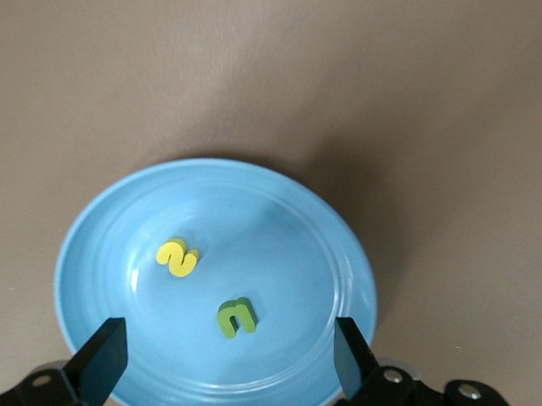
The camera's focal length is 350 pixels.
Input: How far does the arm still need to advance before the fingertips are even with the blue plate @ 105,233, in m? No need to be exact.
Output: Approximately 0.06m.
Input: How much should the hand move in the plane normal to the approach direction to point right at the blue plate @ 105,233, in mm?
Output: 83mm to the left, then 31mm up.
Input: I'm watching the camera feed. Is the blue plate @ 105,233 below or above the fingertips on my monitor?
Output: Above.
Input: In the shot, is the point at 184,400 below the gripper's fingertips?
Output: Yes.
